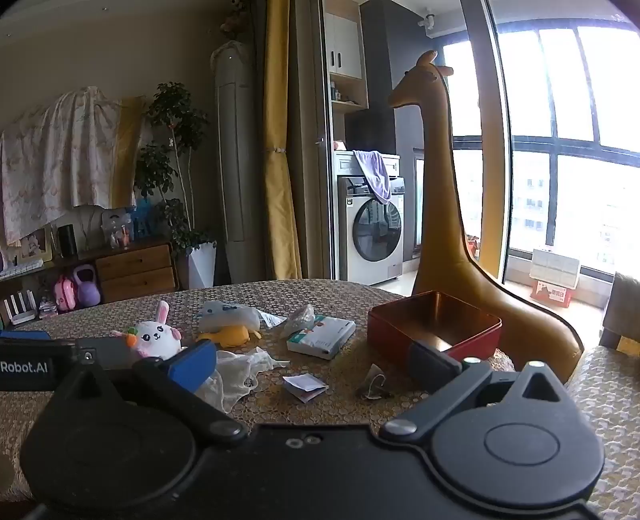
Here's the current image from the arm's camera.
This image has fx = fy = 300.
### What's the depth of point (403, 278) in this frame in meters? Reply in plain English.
Measured from the camera, point (403, 278) is 2.39 m away.

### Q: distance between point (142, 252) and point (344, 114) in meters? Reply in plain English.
Going straight from point (142, 252) to point (344, 114) covers 2.08 m.

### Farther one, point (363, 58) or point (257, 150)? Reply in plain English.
For point (363, 58) versus point (257, 150), the deeper object is point (363, 58).

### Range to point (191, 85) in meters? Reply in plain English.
Point (191, 85) sits 1.65 m from the camera.

